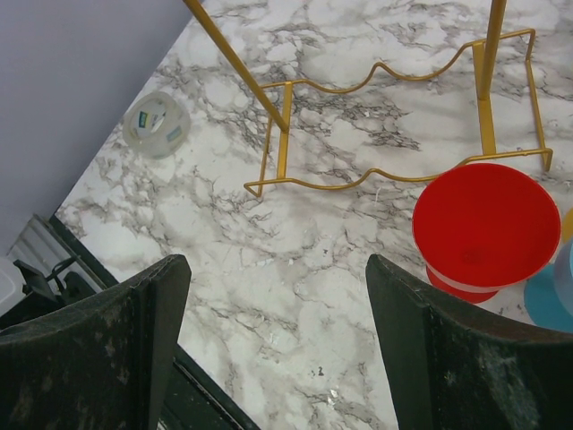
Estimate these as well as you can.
- Tell me how far it is between the point at (90, 362) and the point at (403, 121). In inches, please. Tell me briefly.
- About 17.6in, straight-line.
- How far does the camera sit from the point at (342, 185)? In inches, please. Tell me briefly.
- Close to 17.7in.
- Give the depth of the point at (354, 154) relative to the camera. In inches, please. Answer in a sentence.
- It's about 18.2in away.
- Could you estimate how far the point at (43, 304) is from the camera? In inches, please. Answer in a sentence.
- I'd estimate 17.5in.
